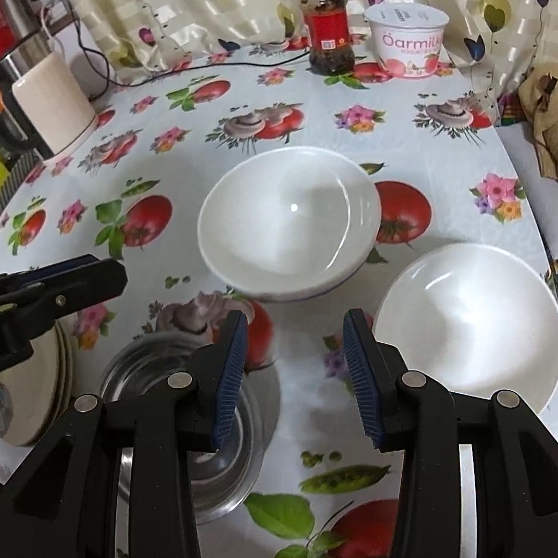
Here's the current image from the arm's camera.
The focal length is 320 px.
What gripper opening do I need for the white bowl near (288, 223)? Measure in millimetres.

Approx. 110 millimetres.

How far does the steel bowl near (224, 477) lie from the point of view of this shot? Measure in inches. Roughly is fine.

Approx. 6 inches.

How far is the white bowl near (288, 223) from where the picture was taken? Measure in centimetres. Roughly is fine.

Approx. 23 centimetres.

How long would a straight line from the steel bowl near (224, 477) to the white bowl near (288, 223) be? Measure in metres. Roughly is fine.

Approx. 0.18 metres.

